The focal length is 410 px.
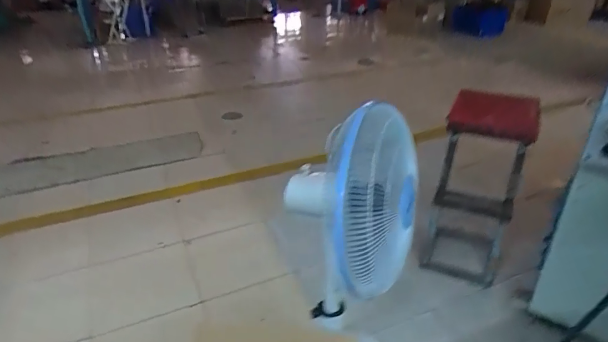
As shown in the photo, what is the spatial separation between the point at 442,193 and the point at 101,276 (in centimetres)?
154.3

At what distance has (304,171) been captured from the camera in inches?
39.89

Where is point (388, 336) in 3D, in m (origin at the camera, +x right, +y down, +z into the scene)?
(0.326, 0.639, 1.591)

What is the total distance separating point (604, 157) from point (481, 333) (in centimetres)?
77.4

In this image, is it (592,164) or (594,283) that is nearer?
(592,164)

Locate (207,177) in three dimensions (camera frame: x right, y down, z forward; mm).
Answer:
(-617, 44, 2643)

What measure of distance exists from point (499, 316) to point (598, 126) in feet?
2.530

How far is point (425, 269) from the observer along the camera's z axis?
5.745 ft

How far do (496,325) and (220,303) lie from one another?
1.048m

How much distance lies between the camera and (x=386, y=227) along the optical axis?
3.095ft

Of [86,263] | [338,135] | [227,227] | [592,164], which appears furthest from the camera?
[227,227]

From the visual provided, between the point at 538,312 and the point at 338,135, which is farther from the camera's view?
the point at 538,312

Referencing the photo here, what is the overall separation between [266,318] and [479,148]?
3.446 feet

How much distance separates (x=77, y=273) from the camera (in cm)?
185.2

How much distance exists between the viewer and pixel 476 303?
1587mm

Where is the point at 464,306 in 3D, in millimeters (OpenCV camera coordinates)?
(623, 524, 1600)

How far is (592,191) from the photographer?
1.187m

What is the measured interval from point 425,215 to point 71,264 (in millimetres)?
1601

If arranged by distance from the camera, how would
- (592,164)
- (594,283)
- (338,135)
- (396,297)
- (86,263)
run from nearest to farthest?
(338,135)
(592,164)
(594,283)
(396,297)
(86,263)

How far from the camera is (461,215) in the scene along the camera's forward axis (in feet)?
5.494

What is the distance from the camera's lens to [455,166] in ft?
5.754

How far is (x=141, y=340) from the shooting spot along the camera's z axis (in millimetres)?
1628
